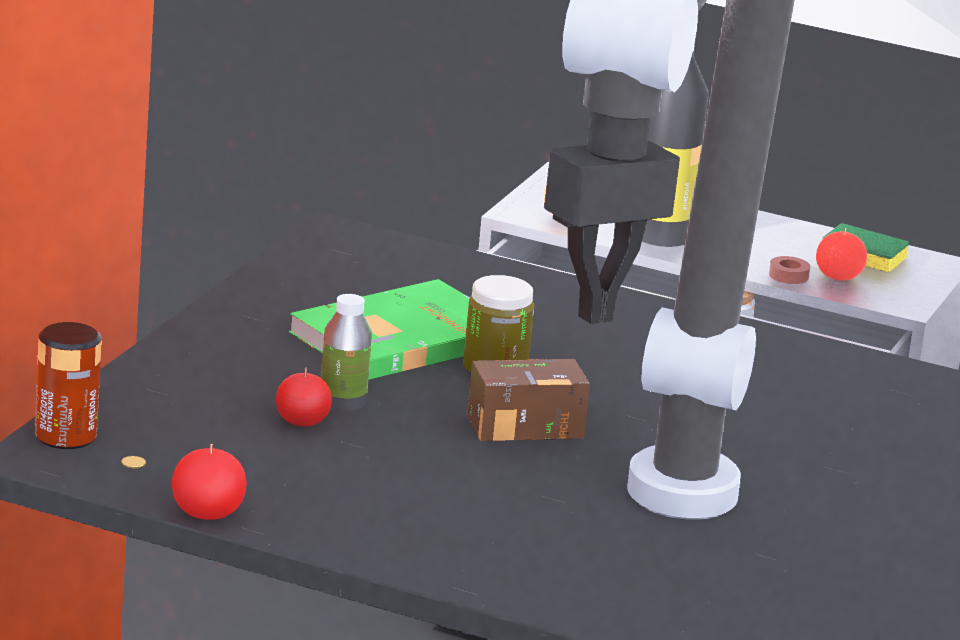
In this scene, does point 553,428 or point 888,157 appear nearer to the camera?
point 553,428

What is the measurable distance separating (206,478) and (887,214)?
3.753m

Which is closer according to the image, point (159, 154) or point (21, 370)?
point (21, 370)

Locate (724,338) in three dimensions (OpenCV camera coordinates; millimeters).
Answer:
(254, 19, 3650)

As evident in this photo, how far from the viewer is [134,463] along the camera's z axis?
3.710 metres

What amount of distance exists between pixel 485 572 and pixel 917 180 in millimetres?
3916

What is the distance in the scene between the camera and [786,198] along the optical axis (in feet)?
23.527

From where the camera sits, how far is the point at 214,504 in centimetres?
357.7

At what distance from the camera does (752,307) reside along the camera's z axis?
5.141 meters

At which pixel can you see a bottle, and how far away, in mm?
[347,354], 3850 mm

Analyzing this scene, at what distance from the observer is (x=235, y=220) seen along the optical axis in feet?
22.347

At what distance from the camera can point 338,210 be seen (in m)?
6.903

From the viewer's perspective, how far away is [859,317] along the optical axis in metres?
5.072

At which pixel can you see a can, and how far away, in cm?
(67, 385), 369.7 cm

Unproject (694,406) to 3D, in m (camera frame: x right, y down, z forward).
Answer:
(0.224, 0.090, 3.677)

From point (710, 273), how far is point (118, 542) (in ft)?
4.328

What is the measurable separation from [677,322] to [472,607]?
0.396 meters

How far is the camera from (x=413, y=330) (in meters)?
4.032

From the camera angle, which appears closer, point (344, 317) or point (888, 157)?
point (344, 317)
